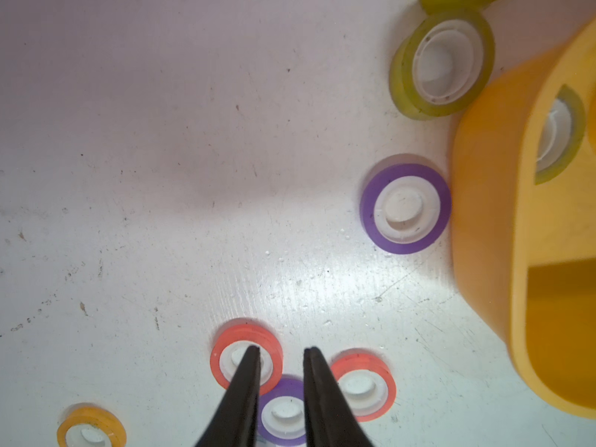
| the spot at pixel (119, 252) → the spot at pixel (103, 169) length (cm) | 5.4 |
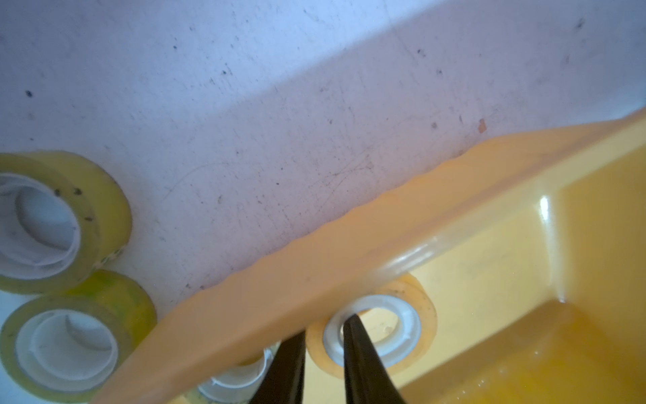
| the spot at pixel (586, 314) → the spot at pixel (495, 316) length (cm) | 5.6 |
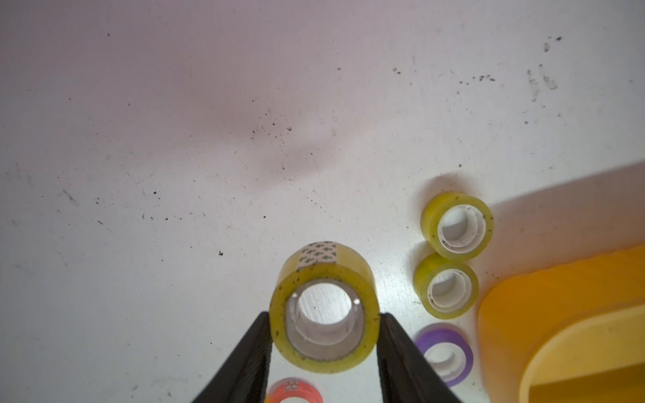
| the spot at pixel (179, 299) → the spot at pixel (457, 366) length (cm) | 26.3 |
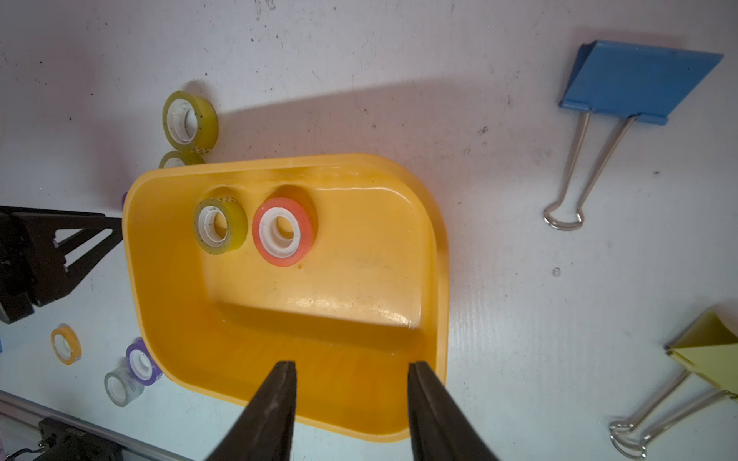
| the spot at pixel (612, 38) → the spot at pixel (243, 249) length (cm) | 30.3 |
